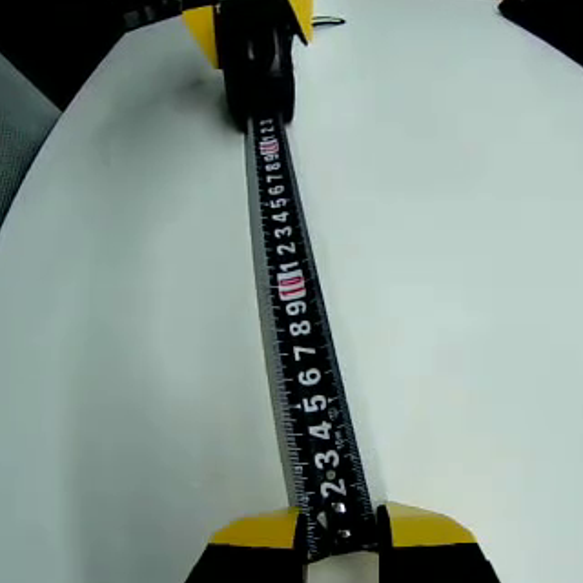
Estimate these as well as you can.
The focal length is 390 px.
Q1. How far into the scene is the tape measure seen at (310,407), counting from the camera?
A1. 13 cm or so.

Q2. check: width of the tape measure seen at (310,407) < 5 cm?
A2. yes

